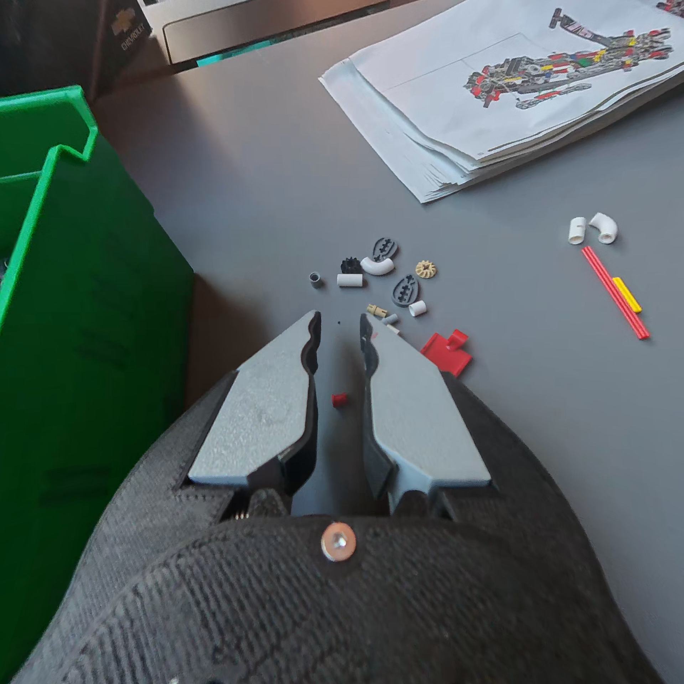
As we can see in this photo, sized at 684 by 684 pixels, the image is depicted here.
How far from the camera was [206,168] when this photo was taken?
244 mm

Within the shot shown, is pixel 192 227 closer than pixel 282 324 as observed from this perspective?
No

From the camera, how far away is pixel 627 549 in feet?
0.413

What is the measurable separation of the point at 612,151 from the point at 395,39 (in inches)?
8.53

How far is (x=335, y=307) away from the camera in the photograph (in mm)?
184

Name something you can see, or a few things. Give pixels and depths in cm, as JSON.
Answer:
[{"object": "grey table", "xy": [259, 184], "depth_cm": 23.2}]

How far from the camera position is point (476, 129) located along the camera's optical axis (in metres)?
0.212

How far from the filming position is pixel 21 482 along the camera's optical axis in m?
0.075

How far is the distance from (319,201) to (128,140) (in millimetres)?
204

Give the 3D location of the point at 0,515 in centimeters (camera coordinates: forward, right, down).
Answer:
(6.9, -8.2, 4.2)

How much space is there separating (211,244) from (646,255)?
0.946 feet

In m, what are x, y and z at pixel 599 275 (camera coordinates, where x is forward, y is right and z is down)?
(0.174, 0.156, -0.041)

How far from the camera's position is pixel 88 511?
94 mm

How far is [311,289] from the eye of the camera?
0.191 meters

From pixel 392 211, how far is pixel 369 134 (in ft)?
0.286

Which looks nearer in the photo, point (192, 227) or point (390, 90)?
point (192, 227)

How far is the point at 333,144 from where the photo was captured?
0.794 feet

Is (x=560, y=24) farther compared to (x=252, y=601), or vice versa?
(x=560, y=24)
